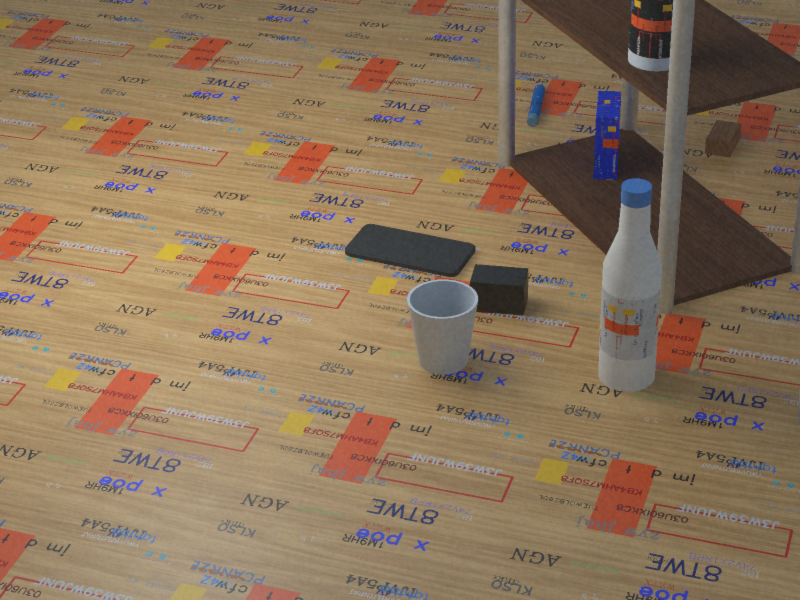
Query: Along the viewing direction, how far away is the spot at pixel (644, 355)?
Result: 1.76 meters
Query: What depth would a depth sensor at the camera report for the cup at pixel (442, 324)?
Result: 1.76 meters
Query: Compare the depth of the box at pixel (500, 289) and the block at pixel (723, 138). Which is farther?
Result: The block
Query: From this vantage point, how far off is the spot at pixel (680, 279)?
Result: 1.94 meters
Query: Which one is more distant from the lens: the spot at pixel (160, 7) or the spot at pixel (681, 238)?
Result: The spot at pixel (160, 7)
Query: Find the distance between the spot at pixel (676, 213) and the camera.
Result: 1.83 meters
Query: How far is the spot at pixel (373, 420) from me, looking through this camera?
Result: 1.75 meters
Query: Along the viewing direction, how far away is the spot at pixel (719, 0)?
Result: 2.61 meters
